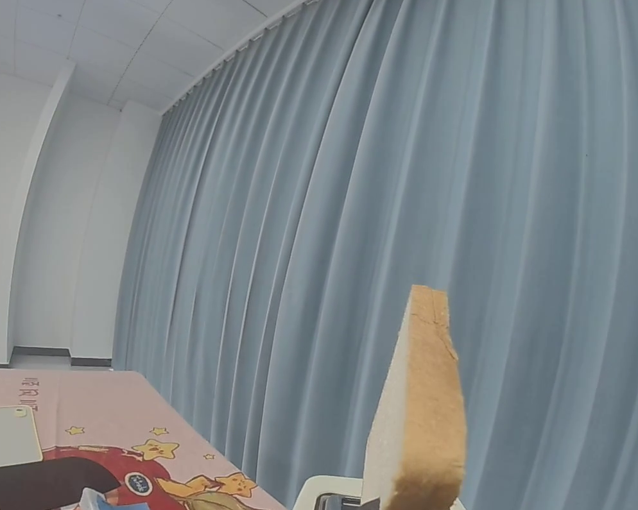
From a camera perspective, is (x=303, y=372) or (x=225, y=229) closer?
(x=303, y=372)

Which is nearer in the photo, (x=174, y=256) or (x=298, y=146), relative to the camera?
(x=298, y=146)

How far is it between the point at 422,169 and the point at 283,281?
0.637 meters

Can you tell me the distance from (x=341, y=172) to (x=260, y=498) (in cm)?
106.7

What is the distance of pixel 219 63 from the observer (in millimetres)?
2783

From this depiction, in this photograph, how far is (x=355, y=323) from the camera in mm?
1049

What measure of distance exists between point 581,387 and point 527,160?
0.580 m

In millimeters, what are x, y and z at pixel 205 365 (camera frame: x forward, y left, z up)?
(1700, 617, -550)

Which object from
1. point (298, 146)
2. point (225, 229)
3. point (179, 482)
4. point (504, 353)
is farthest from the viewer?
point (225, 229)

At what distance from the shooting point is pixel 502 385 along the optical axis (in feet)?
2.048

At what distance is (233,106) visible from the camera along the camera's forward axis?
7.221ft

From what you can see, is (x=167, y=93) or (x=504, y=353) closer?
(x=504, y=353)

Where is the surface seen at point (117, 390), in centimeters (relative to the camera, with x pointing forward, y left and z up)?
(77.5, 53.5, -31.2)

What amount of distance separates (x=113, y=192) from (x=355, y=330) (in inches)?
138.88

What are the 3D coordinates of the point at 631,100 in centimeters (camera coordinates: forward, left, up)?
(57.1, -70.6, 43.4)

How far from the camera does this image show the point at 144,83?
129.54 inches

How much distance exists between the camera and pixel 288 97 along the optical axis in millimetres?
1693

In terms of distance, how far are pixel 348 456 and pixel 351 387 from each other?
220 mm

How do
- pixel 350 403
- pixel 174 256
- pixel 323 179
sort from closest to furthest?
pixel 350 403 < pixel 323 179 < pixel 174 256

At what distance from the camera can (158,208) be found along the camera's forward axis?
2874 millimetres

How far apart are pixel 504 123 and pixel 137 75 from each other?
357.5 centimetres

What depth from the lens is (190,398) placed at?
1.792 meters

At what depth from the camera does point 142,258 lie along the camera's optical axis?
9.622 ft
